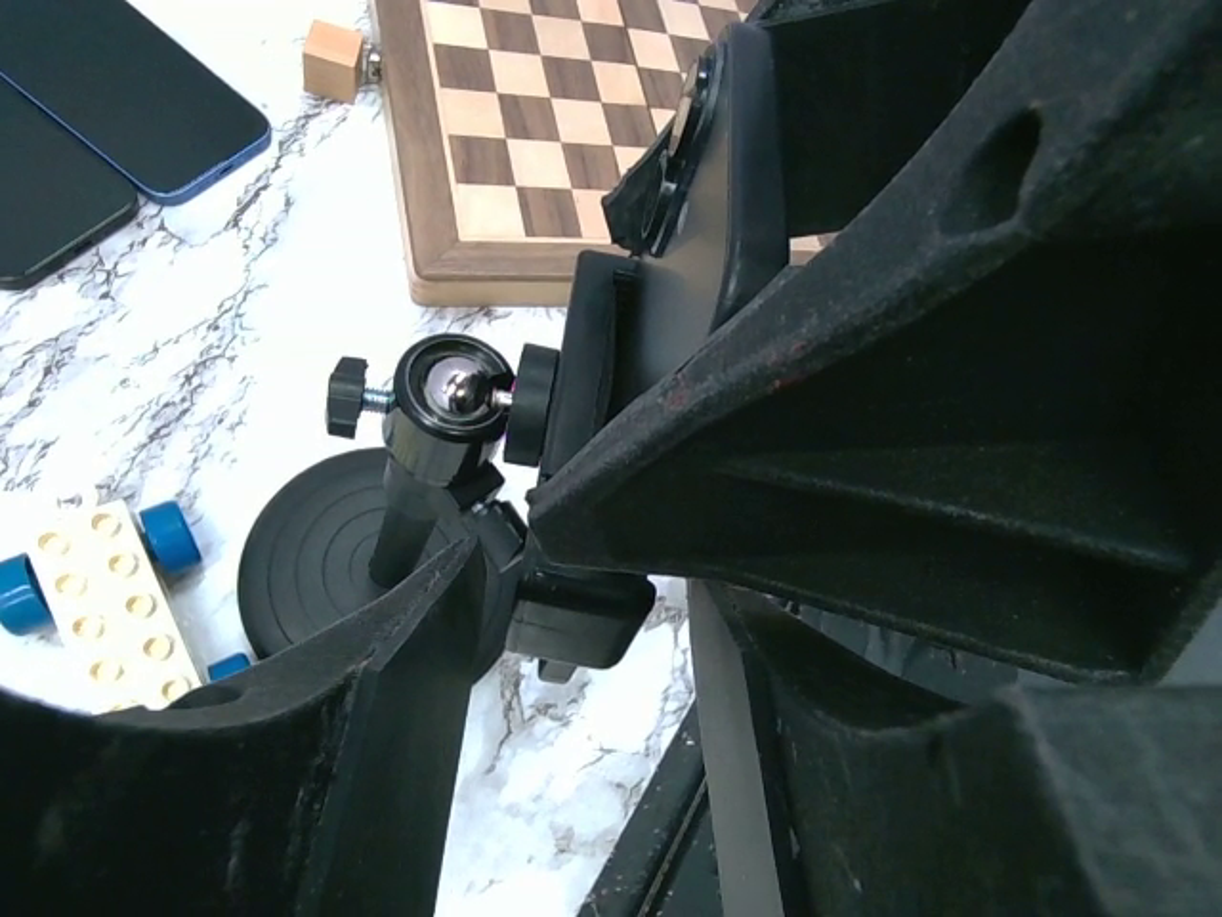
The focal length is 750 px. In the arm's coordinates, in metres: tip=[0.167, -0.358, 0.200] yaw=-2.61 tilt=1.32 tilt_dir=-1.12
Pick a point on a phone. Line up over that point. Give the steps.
Phone: at (736, 172)
Where the gripper would land: (584, 561)
Gap right in the picture ≈ -0.002 m
Gap up in the picture ≈ 0.030 m
Picture right, in the arm's axes = (cos(yaw), sin(yaw)) = (cos(-2.61), sin(-2.61)) = (-0.862, -0.507)
Picture up, in the arm's axes = (-sin(yaw), cos(yaw)) = (0.507, -0.862)
Move = gap right × picture right + gap up × picture up = -0.002 × (-0.862, -0.507) + 0.030 × (0.507, -0.862) = (0.017, -0.025) m
New position = tip + move = (0.167, -0.358) + (0.017, -0.025) = (0.184, -0.383) m
Distance to move = √(0.017² + (-0.025)²) = 0.030 m
Lined up already (within 0.02 m)? 0.030 ≥ 0.02, so no
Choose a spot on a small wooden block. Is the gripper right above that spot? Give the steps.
Small wooden block: at (335, 58)
Where the gripper would land: (584, 561)
Gap right in the picture ≈ -0.093 m
Gap up in the picture ≈ 0.294 m
Picture right, in the arm's axes = (cos(yaw), sin(yaw)) = (cos(-2.61), sin(-2.61)) = (-0.862, -0.507)
Picture up, in the arm's axes = (-sin(yaw), cos(yaw)) = (0.507, -0.862)
Move = gap right × picture right + gap up × picture up = -0.093 × (-0.862, -0.507) + 0.294 × (0.507, -0.862) = (0.229, -0.206) m
New position = tip + move = (0.167, -0.358) + (0.229, -0.206) = (0.396, -0.564) m
Distance to move = √(0.229² + (-0.206)²) = 0.308 m
Lined up (within 0.02 m)? 0.308 ≥ 0.02, so no
